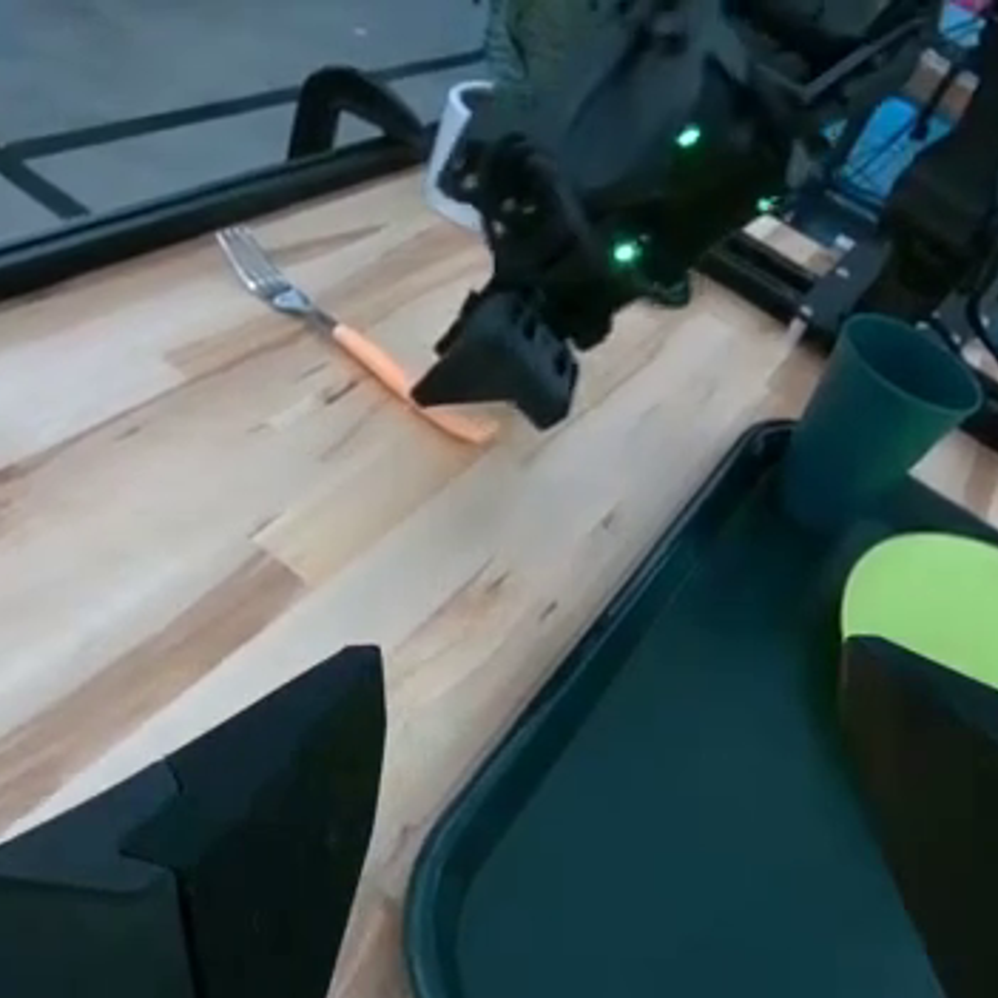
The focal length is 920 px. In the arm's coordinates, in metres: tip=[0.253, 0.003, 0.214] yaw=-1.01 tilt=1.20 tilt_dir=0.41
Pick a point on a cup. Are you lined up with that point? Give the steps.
Cup: at (899, 393)
Where the gripper would land if lowered vertically: below the image
Offset right in the image ~ 0.233 m
Offset up in the image ~ 0.319 m
Image right, in the arm's axes = (cos(yaw), sin(yaw)) = (cos(-1.01), sin(-1.01)) = (0.532, -0.847)
Image up, in the arm's axes = (-sin(yaw), cos(yaw)) = (0.847, 0.532)
Move = offset right * image right + offset up * image up = 0.233 * (0.532, -0.847) + 0.319 * (0.847, 0.532) = (0.394, -0.028) m
New position = tip + move = (0.253, 0.003) + (0.394, -0.028) = (0.647, -0.025) m
Length of the move = sqrt(0.394**2 + (-0.028)**2) = 0.395 m
Lined up (within 0.02 m)? 0.395 >= 0.02, so no
